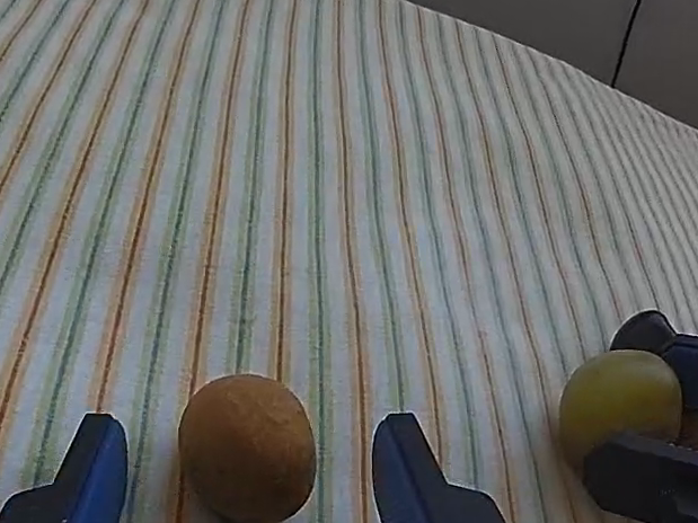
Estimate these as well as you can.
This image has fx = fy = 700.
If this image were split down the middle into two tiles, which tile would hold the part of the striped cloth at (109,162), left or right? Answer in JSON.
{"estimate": "left"}
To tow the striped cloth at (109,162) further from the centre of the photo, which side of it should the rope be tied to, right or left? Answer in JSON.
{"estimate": "left"}
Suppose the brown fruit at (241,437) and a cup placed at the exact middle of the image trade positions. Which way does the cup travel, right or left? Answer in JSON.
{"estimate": "left"}
